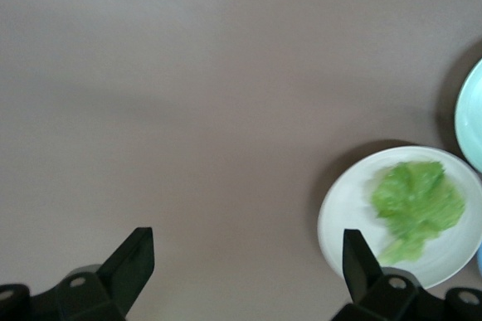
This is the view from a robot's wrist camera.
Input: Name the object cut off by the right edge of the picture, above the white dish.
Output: A mint green plate or bowl
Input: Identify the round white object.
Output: It is a white plate.
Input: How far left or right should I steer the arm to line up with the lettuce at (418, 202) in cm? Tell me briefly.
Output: 21.4 centimetres right to line up with the lettuce at (418, 202).
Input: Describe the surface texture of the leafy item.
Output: It looks crinkled and ruffled, with uneven edges.
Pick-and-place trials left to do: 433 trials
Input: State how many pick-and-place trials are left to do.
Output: 433 trials
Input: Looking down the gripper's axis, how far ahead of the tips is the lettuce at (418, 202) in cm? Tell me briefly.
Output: 26.6 centimetres along the approach axis.
